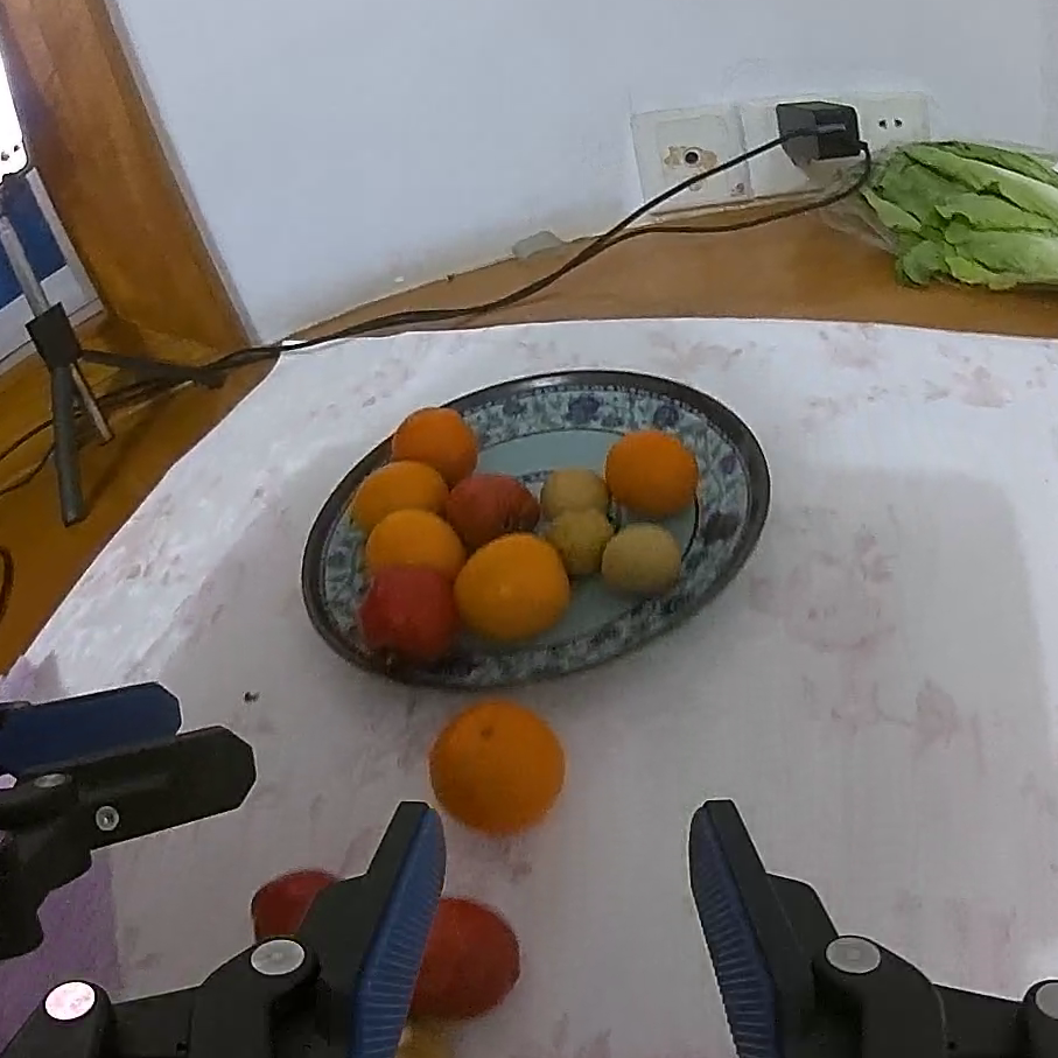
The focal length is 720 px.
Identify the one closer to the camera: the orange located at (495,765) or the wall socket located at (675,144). orange
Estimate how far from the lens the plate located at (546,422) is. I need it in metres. 0.310
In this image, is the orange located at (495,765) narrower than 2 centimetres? no
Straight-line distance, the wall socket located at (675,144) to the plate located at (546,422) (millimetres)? 332
